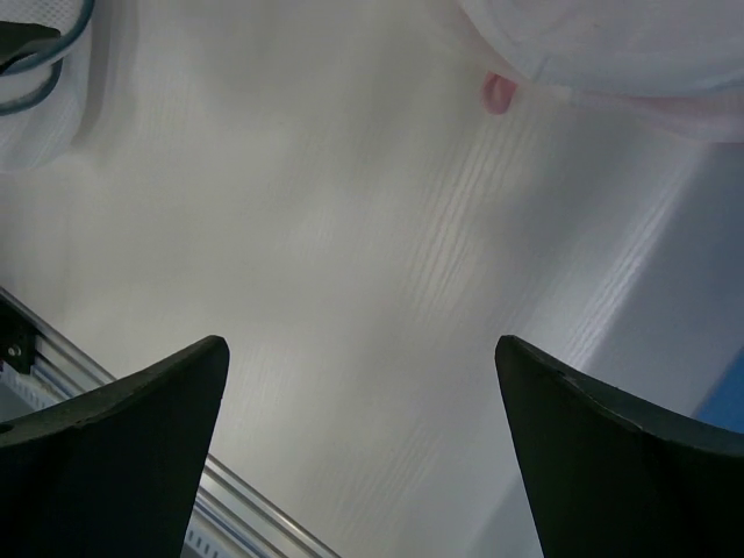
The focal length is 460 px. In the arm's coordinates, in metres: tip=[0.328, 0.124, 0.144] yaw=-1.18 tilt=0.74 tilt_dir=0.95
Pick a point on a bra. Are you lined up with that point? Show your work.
Bra: pixel (605, 41)
Where the gripper would land if lowered vertically: (460, 265)
Error right in the image ~ 0.062 m
Error up in the image ~ 0.100 m
Image right, in the arm's axes = (cos(yaw), sin(yaw)) = (cos(-1.18), sin(-1.18)) = (0.381, -0.925)
Image up, in the arm's axes = (-sin(yaw), cos(yaw)) = (0.925, 0.381)
Move = error right * image right + error up * image up = 0.062 * (0.381, -0.925) + 0.100 * (0.925, 0.381) = (0.116, -0.019) m
Target = tip + move = (0.328, 0.124) + (0.116, -0.019) = (0.444, 0.105) m
Distance to move = sqrt(0.116**2 + (-0.019)**2) = 0.118 m
Lined up (within 0.02 m)? 0.118 >= 0.02, so no
